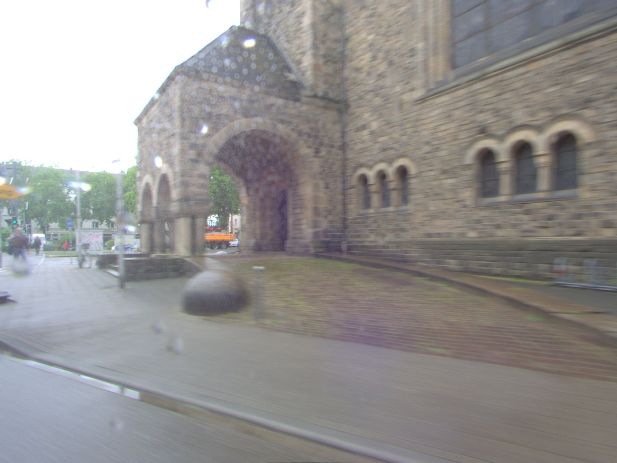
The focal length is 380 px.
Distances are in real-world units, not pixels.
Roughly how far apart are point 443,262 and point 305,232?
5.91 metres

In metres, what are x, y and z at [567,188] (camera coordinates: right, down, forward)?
(6.76, -1.06, 9.91)

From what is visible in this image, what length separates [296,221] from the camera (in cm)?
1658

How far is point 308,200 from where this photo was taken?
15.9 meters

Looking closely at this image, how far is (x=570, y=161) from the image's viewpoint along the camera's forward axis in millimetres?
9860

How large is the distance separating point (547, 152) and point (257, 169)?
41.3ft

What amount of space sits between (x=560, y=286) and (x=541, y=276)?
105 centimetres

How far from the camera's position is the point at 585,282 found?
9.10 m

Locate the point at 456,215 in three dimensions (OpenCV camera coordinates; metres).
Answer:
(4.72, -0.51, 12.12)

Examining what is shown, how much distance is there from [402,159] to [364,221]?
293cm

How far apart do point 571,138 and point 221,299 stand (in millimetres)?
9604

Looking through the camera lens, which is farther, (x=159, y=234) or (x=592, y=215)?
(x=159, y=234)

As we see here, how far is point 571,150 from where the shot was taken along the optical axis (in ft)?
32.6

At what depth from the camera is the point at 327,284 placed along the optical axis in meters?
9.55

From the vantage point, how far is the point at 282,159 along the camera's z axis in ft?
55.2

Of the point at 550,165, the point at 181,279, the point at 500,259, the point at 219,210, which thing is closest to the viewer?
the point at 550,165

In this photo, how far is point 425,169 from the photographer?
1311 centimetres

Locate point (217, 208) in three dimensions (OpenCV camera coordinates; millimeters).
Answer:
(-14994, -3610, 62522)

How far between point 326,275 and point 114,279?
695cm

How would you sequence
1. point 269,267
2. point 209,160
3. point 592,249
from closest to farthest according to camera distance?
point 592,249, point 269,267, point 209,160

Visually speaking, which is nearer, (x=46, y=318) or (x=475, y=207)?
(x=46, y=318)

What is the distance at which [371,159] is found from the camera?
15214 mm

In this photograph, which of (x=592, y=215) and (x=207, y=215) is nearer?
(x=592, y=215)
